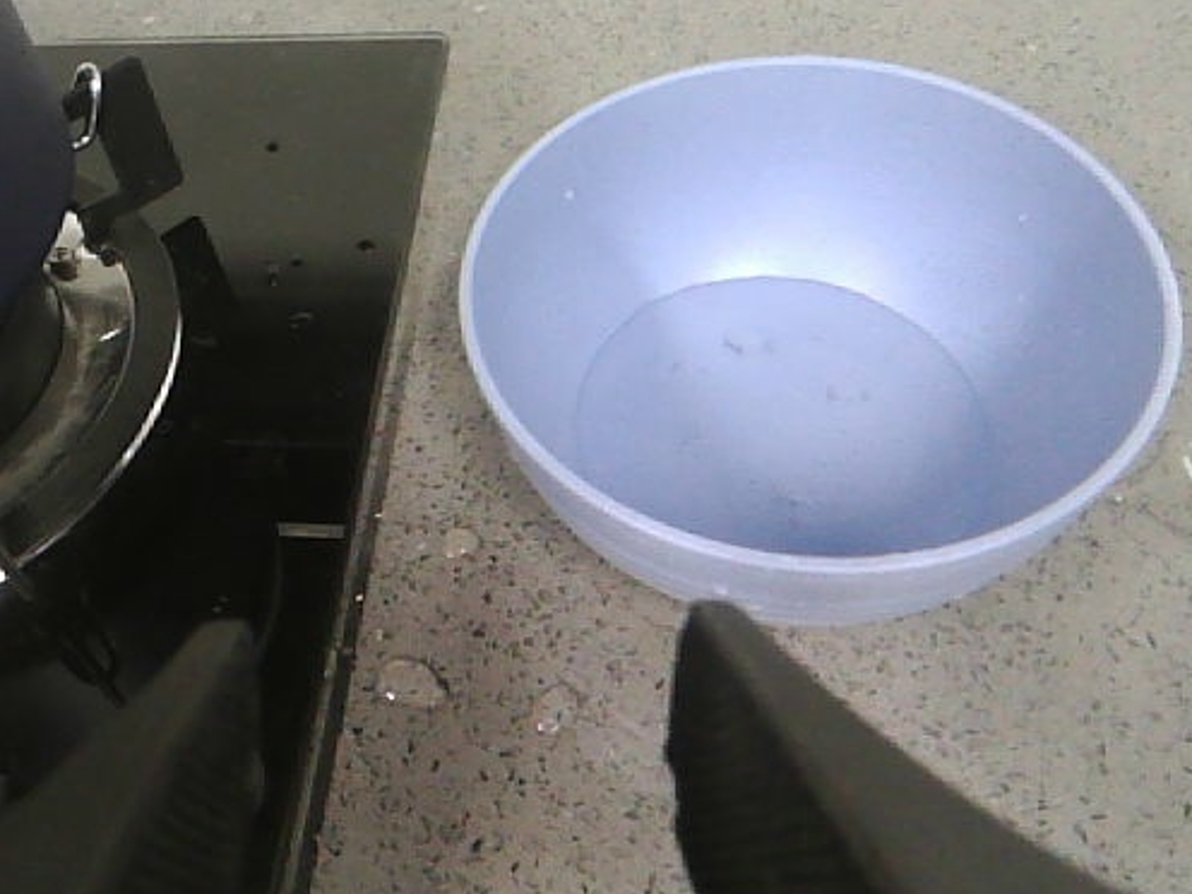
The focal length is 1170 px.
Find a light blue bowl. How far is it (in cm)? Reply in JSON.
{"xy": [823, 330], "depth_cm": 32.5}
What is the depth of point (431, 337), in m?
0.355
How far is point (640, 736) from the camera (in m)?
0.271
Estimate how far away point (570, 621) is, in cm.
29.1
